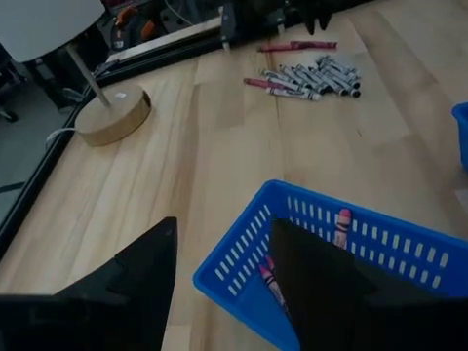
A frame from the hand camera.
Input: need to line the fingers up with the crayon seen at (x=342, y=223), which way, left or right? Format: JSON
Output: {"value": "right"}
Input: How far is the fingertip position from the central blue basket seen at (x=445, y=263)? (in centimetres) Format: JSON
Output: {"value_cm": 17.4}
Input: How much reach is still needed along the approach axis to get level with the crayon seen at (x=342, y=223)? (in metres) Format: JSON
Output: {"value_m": 0.103}
